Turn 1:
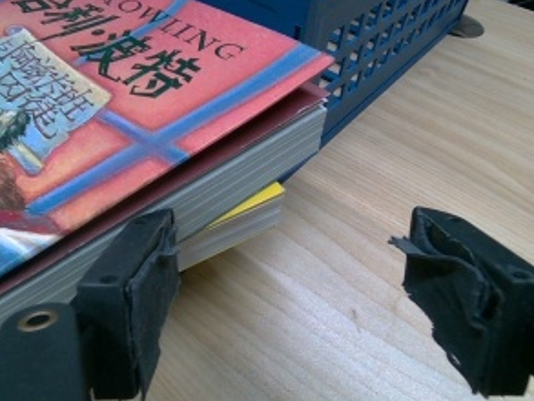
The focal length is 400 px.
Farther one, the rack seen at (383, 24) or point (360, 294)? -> the rack seen at (383, 24)
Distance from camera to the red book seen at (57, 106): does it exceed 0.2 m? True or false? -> false
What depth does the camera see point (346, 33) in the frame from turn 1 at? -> 0.184 m
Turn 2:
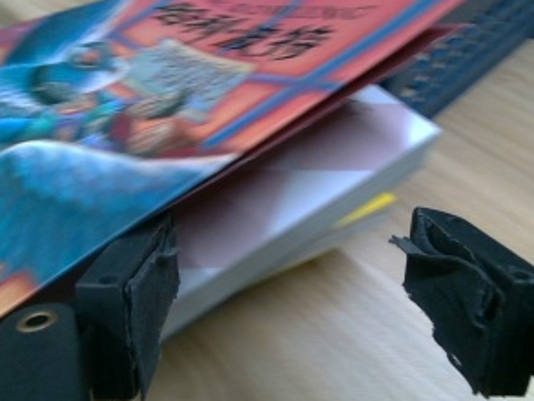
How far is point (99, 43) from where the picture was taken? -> 0.178 m
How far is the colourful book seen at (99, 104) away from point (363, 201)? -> 0.106 m
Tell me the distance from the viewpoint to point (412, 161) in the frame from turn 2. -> 0.153 m
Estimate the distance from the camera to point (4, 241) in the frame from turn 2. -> 0.106 m
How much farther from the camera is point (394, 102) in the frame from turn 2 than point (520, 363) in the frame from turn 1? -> 0.089 m
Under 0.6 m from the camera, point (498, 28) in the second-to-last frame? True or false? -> true
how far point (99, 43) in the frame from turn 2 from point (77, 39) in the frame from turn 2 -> 0.011 m
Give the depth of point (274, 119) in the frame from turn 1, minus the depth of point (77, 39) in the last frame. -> -0.058 m
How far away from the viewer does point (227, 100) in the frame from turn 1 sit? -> 0.114 m
